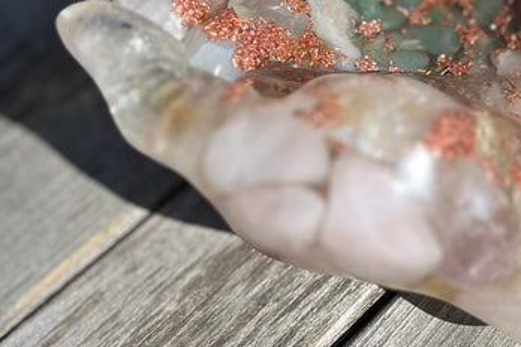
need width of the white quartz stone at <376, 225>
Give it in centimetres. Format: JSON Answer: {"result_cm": 1.7}
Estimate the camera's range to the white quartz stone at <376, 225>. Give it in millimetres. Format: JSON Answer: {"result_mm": 262}
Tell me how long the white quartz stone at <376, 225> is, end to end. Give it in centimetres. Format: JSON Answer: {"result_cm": 2.4}
